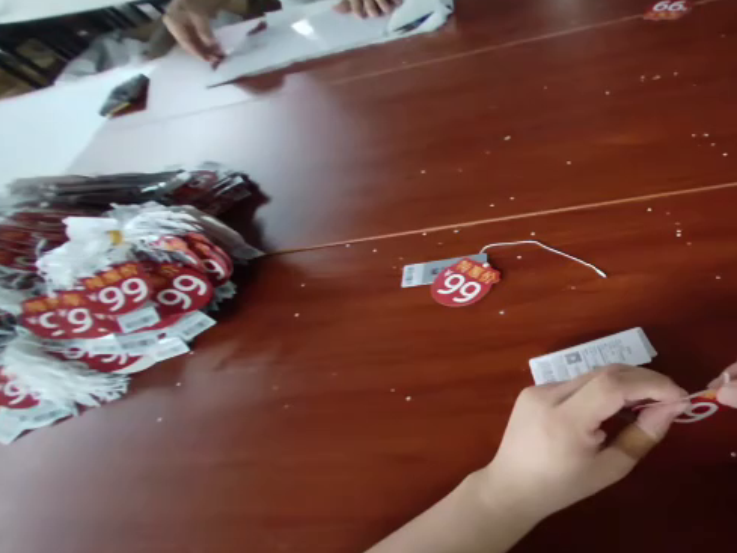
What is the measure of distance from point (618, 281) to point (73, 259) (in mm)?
580

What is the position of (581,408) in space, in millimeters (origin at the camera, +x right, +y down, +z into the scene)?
(102, 91, 221)

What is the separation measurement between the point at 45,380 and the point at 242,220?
31.3 cm

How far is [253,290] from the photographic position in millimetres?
666

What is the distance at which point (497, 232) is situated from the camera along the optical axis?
0.496m

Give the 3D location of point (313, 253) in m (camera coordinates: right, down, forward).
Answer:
(-0.055, -0.034, 0.641)

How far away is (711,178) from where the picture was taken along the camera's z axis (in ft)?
1.268

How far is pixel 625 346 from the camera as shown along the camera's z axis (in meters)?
0.317

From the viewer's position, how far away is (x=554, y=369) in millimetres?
340

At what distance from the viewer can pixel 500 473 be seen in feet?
0.891

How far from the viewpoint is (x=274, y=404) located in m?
0.523

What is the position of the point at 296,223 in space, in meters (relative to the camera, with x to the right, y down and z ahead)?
(-0.078, -0.086, 0.701)

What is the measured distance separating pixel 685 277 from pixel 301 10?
3.934 ft

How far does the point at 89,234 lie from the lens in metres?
0.691

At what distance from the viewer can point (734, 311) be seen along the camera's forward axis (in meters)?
0.304
